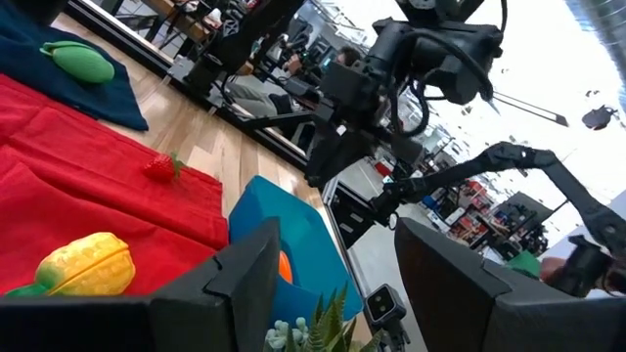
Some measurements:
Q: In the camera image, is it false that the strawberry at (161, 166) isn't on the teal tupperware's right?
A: no
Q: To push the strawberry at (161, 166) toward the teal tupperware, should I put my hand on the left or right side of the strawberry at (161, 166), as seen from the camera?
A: left
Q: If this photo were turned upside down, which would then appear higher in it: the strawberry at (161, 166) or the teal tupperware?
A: the teal tupperware
